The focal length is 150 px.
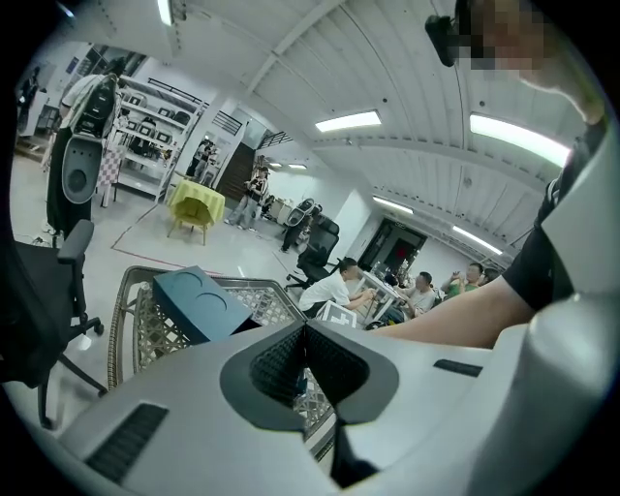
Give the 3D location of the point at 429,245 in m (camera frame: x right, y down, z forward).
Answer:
(3.856, -0.116, 3.848)

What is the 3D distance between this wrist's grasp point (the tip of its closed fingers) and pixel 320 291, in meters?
1.393

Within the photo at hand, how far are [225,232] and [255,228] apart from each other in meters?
1.207

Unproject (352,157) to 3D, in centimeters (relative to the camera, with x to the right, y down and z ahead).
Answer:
(107.7, -221.7, 311.7)

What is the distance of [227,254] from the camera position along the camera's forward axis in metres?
1.999

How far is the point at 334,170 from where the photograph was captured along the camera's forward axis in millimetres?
4247

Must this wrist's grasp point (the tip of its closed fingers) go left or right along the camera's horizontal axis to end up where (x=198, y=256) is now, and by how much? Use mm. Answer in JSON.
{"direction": "left", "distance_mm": 1346}

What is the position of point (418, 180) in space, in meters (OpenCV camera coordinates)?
(2.308, -1.423, 2.443)

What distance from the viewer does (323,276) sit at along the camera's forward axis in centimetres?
189.6

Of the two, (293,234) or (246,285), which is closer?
(246,285)

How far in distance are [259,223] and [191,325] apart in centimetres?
378.1

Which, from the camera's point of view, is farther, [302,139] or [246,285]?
[302,139]

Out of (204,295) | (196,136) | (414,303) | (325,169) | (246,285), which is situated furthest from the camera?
(325,169)

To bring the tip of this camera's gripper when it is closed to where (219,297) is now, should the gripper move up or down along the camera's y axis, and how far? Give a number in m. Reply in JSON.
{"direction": "down", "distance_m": 0.082}

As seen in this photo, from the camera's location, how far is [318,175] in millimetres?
4654

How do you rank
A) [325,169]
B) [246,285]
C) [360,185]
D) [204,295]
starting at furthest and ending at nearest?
[325,169], [360,185], [246,285], [204,295]

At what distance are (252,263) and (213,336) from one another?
6.743ft

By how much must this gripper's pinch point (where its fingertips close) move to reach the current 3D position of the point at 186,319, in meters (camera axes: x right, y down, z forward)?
(-0.275, 0.102, 0.142)

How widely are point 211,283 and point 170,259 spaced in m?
1.423

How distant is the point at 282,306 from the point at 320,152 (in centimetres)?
421.6

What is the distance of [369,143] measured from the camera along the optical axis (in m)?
2.150

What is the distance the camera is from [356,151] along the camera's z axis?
2.800 m

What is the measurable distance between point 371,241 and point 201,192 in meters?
4.887

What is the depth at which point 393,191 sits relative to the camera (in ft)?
11.733

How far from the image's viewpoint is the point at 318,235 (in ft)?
6.975

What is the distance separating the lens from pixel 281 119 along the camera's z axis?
272.7cm

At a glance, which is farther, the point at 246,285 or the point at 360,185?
the point at 360,185
